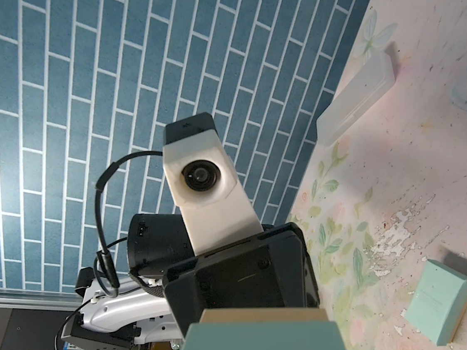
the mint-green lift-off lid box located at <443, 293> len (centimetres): 8.0
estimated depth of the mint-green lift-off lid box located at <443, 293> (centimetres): 32.1
